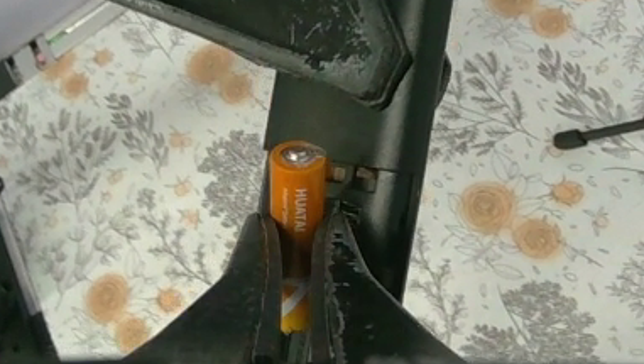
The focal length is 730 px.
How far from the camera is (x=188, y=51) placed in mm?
663

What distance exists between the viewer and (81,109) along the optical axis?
67.3cm

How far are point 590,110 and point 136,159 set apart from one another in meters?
0.370

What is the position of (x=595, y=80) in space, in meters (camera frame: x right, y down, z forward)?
(0.201, -0.075, 0.539)

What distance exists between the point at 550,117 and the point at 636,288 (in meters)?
0.135

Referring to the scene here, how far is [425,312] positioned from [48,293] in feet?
1.019

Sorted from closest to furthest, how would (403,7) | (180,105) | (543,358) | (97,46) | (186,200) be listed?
1. (403,7)
2. (543,358)
3. (186,200)
4. (180,105)
5. (97,46)

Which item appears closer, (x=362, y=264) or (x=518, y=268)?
(x=362, y=264)

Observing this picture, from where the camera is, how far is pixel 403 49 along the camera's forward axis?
0.141m

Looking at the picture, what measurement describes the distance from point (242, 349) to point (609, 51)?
527 mm

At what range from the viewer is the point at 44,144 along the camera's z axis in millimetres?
668

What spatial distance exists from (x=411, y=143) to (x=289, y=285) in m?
0.053

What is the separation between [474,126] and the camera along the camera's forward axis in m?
0.552

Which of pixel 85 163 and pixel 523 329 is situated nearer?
pixel 523 329

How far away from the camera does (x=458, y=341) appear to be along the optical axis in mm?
494

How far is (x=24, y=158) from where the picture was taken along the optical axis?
669 mm

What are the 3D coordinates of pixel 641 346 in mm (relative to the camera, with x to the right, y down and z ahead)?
(197, 101, 462)

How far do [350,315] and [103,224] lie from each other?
555mm

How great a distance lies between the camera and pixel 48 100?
2.262 feet

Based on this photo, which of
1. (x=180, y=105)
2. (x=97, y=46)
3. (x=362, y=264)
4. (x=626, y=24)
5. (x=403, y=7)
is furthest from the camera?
(x=97, y=46)

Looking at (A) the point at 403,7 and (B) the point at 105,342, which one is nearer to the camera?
(A) the point at 403,7

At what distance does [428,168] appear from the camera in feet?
1.799

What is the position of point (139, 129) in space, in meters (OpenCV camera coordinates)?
(-0.162, -0.047, 0.643)
